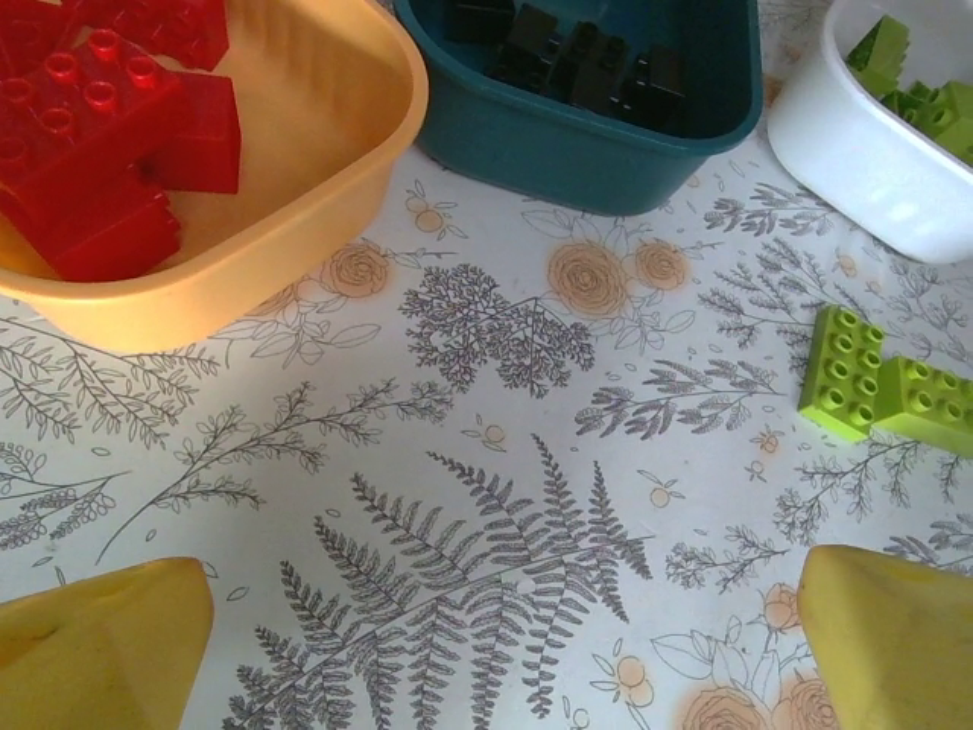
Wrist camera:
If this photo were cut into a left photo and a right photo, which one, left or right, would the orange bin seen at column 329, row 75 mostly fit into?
left
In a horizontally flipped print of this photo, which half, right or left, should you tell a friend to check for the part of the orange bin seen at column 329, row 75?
right
